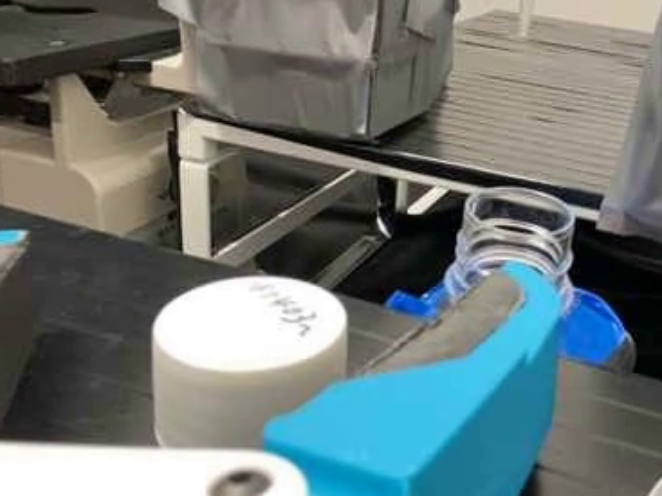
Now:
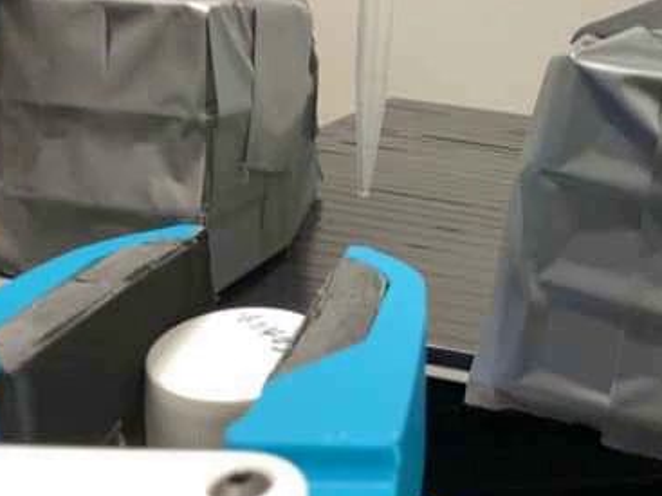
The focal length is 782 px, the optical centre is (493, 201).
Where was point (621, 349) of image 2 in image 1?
out of view
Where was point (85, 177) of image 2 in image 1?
[275, 28]
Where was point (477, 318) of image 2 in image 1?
[603, 172]
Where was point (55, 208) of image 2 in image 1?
[247, 55]
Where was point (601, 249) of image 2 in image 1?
out of view
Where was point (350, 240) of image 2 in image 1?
[480, 112]
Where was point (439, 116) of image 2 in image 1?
[545, 26]
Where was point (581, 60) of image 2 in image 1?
out of view
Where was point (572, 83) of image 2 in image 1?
out of view
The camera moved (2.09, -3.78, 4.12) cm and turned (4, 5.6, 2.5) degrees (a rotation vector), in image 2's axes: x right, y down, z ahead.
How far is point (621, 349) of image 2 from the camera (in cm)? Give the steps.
Same point in image 1: out of view, so can't triangulate
Depth ≈ 24.8 cm
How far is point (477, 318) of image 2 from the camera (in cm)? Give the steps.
Same point in image 1: (603, 172)
Lens distortion: small
Corrected for the turn = (603, 172) rotated by (-4, -5.6, -2.5) degrees = (526, 224)
Parallax in y = 224 − 318 = -94 px
Pixels from centre = 224 − 201 = 23 px
Depth = (focal length × move down − pixels from centre × move ahead) ÷ parallax = (782 × (-3.78) − 23 × 4.12) ÷ (-94) = (-2955.96 − 94.76) ÷ (-94) = -3050.72 ÷ (-94) = 32.5 cm
